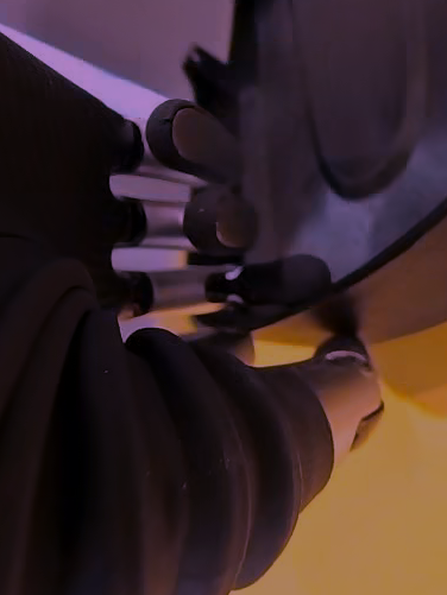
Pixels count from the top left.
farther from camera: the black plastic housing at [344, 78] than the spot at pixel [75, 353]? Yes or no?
yes

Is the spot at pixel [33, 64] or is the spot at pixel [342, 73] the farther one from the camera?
the spot at pixel [342, 73]

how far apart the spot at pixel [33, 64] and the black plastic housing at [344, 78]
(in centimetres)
12.3 cm

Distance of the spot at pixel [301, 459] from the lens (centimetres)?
6.6 cm

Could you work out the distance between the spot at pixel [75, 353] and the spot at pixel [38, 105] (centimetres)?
4.5 cm

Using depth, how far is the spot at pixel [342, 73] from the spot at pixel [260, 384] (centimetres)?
14.0 cm

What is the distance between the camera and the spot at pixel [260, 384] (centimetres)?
6.6 cm

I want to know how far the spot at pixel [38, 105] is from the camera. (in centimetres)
6.6 cm

